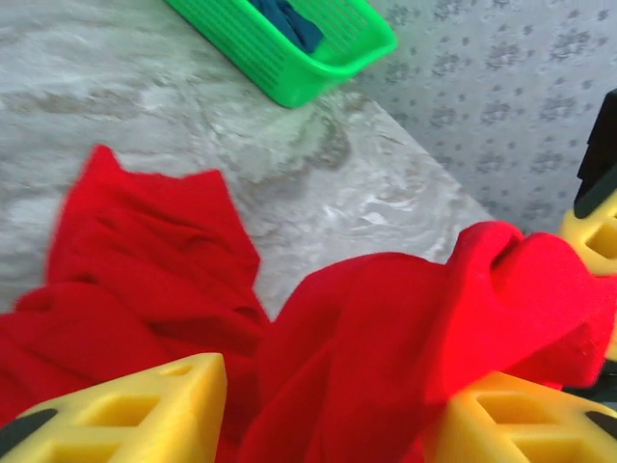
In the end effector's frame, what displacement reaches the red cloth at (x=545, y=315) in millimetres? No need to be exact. 52 millimeters right; 18 millimeters up; 1 millimeter forward
